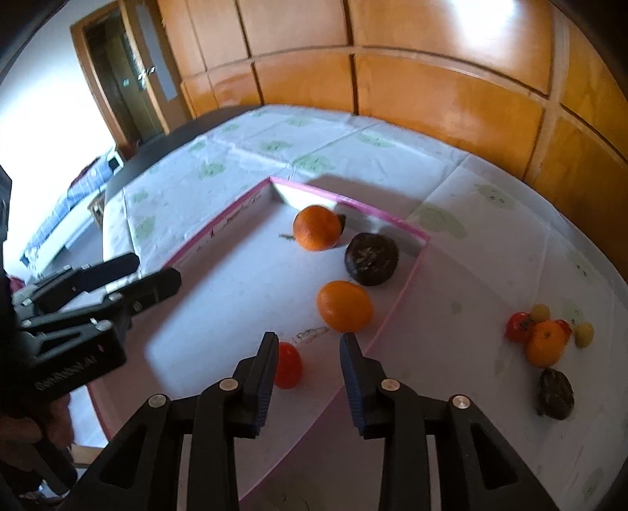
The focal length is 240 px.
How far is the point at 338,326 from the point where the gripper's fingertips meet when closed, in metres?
0.03

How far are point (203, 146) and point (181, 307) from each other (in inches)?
16.47

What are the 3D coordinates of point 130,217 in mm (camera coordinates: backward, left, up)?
(-335, 316, 102)

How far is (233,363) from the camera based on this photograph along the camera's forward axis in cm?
16.9

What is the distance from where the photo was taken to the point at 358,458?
121 millimetres

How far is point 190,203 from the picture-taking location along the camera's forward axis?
313 mm

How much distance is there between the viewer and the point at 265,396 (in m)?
0.08

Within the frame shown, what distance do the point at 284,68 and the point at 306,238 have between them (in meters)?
0.58

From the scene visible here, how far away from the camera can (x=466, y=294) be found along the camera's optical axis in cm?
17.5

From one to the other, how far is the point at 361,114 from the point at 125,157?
90.72 inches

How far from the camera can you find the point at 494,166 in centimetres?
27.7

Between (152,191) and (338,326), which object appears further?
(152,191)

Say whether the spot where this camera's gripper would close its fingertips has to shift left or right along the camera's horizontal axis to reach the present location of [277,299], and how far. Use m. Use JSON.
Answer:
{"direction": "left", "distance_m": 0.027}

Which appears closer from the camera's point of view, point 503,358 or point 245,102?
point 503,358

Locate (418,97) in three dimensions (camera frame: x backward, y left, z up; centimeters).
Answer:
(-31.2, -19.5, 31.7)

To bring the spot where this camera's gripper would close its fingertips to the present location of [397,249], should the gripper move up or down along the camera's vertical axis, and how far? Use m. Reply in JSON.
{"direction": "up", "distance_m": 0.056}

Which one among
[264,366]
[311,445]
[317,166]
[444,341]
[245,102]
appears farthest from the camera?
[245,102]

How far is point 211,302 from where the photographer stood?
7.98 inches

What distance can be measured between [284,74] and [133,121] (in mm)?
3687

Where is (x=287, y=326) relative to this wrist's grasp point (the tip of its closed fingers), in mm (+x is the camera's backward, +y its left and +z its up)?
(-52, 18, -2)

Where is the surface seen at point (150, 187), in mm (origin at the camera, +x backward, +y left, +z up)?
(-392, 324, 179)

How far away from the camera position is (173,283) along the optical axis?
130 mm

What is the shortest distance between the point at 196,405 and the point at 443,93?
1.583 ft

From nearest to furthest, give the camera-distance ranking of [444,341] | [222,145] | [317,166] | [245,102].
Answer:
1. [444,341]
2. [317,166]
3. [222,145]
4. [245,102]

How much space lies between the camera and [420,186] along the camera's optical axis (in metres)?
0.26

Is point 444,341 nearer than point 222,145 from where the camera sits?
Yes

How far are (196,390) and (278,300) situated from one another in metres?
0.10
